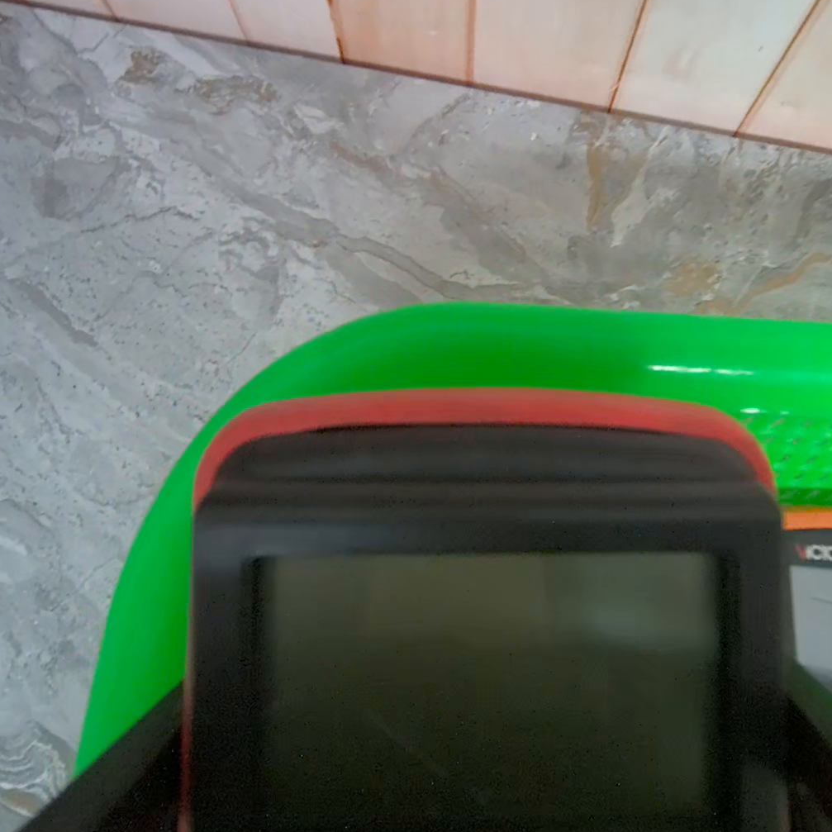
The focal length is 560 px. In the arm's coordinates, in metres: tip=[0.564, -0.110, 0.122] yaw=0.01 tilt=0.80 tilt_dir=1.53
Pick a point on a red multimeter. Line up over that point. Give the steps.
Red multimeter: pixel (480, 465)
Going straight down, the gripper lands at: (474, 627)
Offset right in the image ≈ -0.004 m
Offset up in the image ≈ 0.028 m
Image right, in the arm's axes = (cos(yaw), sin(yaw)) = (cos(0.01), sin(0.01)) = (1.000, 0.010)
Image up, in the arm's axes = (-sin(yaw), cos(yaw)) = (-0.010, 1.000)
Move = offset right · image right + offset up · image up = -0.004 · (1.000, 0.010) + 0.028 · (-0.010, 1.000) = (-0.004, 0.028) m
Target = tip + move = (0.564, -0.110) + (-0.004, 0.028) = (0.560, -0.082) m
Distance to move = √((-0.004)² + 0.028²) = 0.028 m
Already lined up (within 0.02 m)? 0.028 ≥ 0.02, so no
